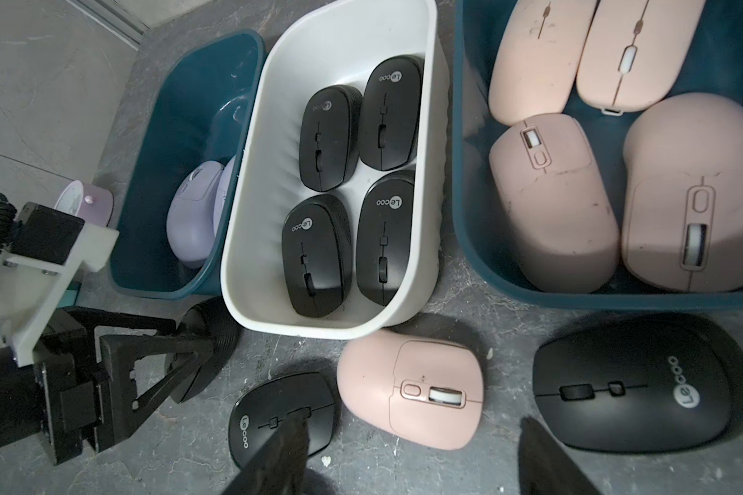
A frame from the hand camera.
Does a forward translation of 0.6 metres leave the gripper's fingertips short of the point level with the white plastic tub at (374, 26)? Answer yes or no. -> No
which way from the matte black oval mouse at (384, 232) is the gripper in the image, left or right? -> Right
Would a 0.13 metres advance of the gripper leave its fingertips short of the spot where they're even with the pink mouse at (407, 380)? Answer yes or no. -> No
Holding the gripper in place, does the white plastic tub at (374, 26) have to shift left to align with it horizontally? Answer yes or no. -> No
